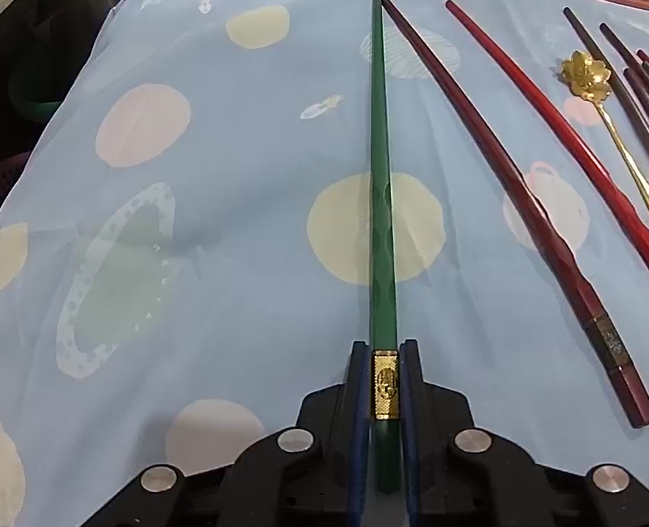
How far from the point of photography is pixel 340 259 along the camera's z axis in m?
0.145

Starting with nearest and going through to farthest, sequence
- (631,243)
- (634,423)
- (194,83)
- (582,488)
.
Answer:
(582,488)
(634,423)
(631,243)
(194,83)

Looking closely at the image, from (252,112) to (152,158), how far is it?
46mm

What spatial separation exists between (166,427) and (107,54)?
209mm

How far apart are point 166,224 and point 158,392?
0.059m

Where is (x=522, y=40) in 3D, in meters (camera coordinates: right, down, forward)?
(0.103, -0.119, 0.200)

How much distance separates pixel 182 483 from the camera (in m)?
0.069

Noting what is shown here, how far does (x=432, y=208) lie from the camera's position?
153mm

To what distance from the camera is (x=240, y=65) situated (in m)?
0.196

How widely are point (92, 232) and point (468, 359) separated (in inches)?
5.48

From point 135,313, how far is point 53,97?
50.3 centimetres

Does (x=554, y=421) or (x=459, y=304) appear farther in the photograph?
(x=459, y=304)

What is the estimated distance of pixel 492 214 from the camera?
150mm

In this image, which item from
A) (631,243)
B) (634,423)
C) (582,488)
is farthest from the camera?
(631,243)

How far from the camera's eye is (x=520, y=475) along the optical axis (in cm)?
6.4

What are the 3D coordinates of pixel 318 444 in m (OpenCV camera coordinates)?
(-0.002, 0.034, 0.079)

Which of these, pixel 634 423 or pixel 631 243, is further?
pixel 631 243

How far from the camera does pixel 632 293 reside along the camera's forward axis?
0.429ft

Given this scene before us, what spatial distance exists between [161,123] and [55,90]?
43.6 cm

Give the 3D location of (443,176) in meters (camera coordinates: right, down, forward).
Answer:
(0.044, -0.032, 0.159)

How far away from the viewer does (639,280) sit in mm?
133

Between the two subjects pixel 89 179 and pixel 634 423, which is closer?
pixel 634 423

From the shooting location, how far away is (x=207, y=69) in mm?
196
